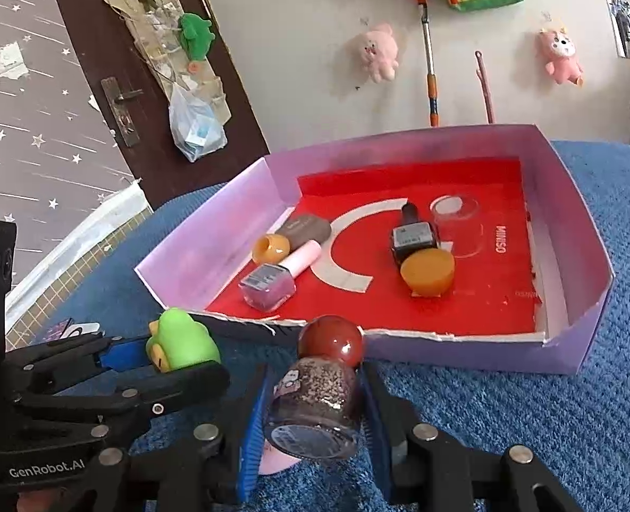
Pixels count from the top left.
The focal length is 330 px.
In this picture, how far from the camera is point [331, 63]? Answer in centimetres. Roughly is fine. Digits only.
125

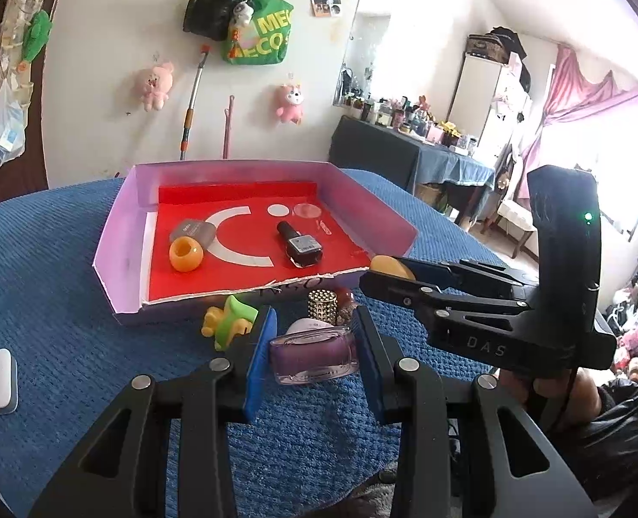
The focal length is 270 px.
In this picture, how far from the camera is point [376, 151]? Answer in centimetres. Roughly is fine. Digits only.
141

